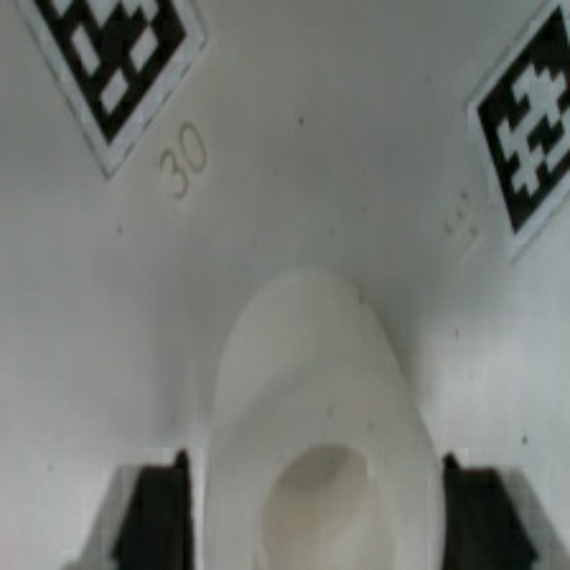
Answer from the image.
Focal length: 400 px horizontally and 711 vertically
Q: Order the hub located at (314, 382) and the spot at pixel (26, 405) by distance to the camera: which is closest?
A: the hub located at (314, 382)
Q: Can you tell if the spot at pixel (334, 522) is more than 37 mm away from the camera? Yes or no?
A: yes
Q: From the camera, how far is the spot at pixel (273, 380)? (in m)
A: 0.064 m
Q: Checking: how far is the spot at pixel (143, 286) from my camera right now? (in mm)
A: 87 mm
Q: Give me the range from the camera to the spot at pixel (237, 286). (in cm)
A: 8.9 cm
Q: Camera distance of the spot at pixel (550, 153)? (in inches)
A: 3.5 in
